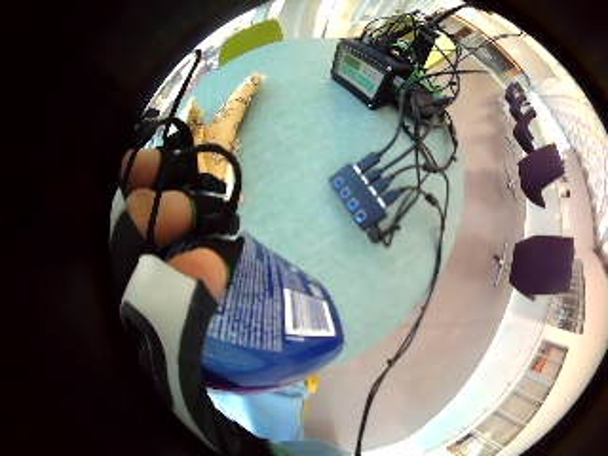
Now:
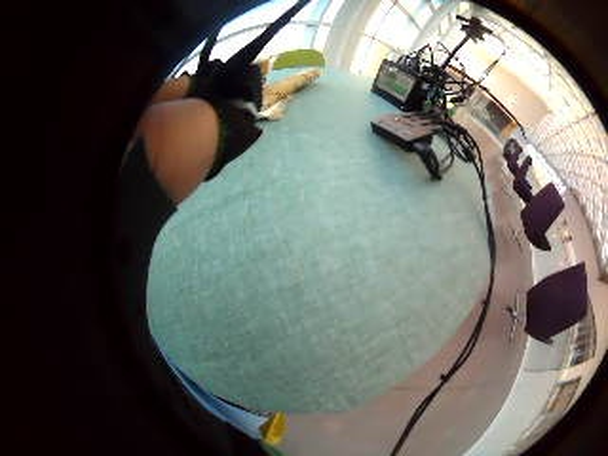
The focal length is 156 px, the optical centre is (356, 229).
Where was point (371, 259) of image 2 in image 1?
[338, 312]
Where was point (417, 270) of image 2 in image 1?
[366, 311]
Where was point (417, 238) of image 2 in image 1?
[367, 294]
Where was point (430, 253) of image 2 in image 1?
[376, 300]
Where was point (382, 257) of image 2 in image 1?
[344, 310]
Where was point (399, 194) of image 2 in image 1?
[355, 266]
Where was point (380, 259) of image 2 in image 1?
[343, 311]
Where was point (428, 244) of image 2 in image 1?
[375, 295]
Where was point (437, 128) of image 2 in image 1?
moved
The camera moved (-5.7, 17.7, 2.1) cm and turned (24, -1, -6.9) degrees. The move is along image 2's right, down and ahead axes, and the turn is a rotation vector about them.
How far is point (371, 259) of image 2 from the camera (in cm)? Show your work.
Match in image 1: (338, 312)
Lens distortion: too large to triangulate
Depth ≈ 12.8 cm
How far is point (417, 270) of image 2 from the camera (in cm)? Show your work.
Match in image 1: (366, 311)
Lens distortion: too large to triangulate
Depth ≈ 13.3 cm
